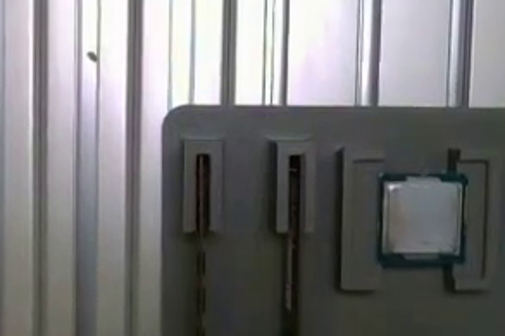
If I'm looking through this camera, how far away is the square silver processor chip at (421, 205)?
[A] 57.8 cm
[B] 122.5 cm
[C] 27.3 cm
C
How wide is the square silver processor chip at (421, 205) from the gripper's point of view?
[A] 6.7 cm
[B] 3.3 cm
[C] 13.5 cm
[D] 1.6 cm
B
